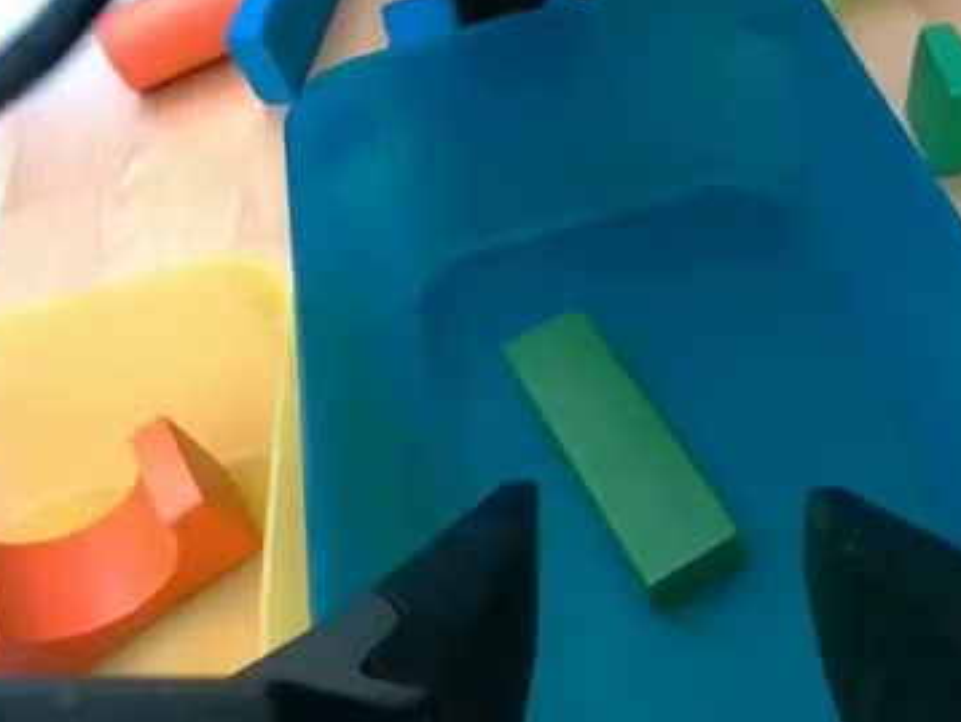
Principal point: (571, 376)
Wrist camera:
Input: where is the green bar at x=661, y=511 relative to the camera? answer as x, y, z in centimeters, using x right, y down, z forward.
Output: [1.9, 2.9, 18.9]
